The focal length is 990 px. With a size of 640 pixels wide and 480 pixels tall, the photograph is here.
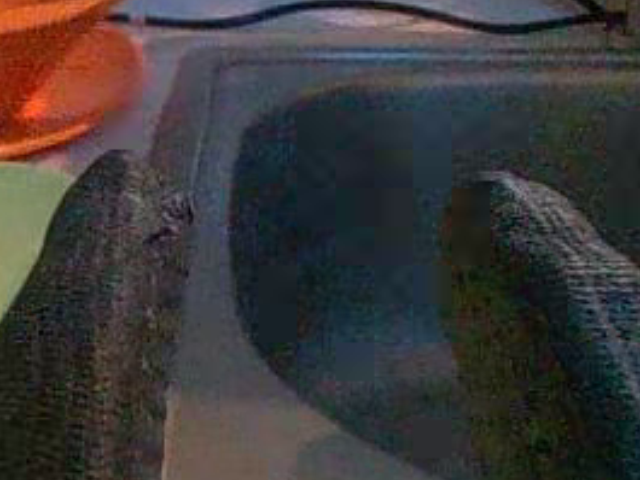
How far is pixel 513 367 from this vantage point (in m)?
0.082

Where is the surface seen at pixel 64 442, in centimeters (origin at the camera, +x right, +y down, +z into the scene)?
(-1.7, 1.3, 6.3)

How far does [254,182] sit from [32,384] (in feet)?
1.202

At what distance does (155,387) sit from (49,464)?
15 millimetres

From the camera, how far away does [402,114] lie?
52.0 cm

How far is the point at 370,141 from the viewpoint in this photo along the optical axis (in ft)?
1.693

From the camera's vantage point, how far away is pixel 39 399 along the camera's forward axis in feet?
0.216

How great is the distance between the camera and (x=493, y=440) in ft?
0.287

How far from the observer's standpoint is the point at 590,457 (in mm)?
69

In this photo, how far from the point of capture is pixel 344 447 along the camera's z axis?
22.0 centimetres

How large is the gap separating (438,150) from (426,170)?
1.2 centimetres

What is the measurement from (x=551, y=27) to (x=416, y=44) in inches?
3.62

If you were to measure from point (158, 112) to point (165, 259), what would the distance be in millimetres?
370

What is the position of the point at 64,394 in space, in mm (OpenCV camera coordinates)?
(-18, 11, 66)

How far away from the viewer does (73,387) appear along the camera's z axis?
0.066 meters

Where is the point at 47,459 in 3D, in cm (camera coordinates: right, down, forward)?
(-1.8, 1.4, 6.2)

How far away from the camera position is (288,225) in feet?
1.585
